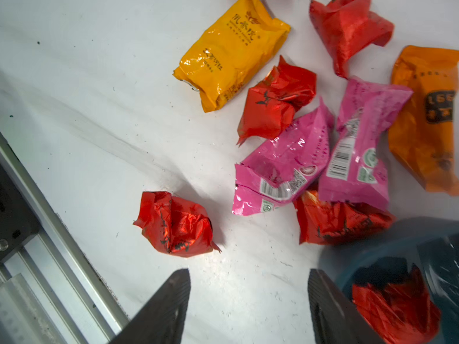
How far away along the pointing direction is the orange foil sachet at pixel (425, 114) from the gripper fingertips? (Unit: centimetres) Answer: 11.3 centimeters
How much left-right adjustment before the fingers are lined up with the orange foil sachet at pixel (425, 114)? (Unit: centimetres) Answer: right: 15.3 centimeters
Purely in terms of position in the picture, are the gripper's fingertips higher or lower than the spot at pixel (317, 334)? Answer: higher
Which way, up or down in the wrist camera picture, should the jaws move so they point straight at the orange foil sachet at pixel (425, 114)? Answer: up
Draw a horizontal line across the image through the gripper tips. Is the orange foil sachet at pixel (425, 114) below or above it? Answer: above
